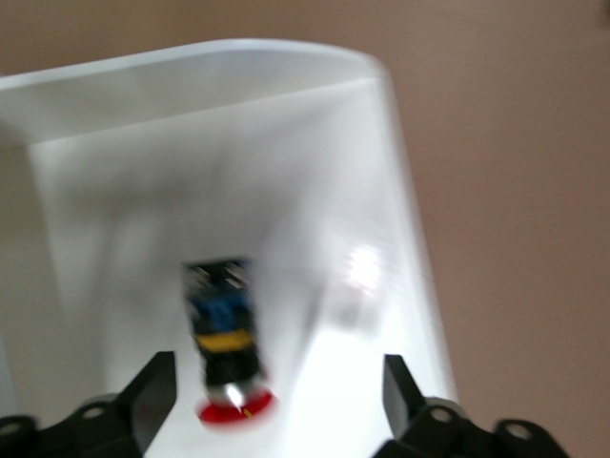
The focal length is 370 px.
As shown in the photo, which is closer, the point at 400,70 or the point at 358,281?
the point at 358,281

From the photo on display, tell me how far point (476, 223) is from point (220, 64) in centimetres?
28.4

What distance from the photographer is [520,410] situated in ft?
1.135

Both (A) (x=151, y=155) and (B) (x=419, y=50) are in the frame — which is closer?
(A) (x=151, y=155)

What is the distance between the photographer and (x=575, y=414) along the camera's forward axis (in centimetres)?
34.7

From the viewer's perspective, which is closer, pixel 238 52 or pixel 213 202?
pixel 238 52

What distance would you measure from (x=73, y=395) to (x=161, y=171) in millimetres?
138

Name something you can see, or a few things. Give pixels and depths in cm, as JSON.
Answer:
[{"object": "red button", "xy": [223, 412], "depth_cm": 19.4}, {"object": "drawer floor", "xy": [324, 191], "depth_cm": 21.7}]

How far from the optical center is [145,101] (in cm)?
18.3

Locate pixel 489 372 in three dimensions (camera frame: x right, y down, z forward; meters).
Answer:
(0.173, 0.135, 0.347)

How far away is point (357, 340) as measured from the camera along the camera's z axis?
219 millimetres

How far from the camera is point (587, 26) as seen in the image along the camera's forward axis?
14.22 inches

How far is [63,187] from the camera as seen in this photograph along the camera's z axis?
21.2cm

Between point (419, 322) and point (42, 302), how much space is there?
0.220 metres

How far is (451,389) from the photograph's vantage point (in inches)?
13.60

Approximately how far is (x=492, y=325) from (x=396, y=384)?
0.885 ft

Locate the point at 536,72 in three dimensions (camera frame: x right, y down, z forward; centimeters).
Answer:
(22.4, -15.4, 35.8)

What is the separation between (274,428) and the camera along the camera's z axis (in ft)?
0.710
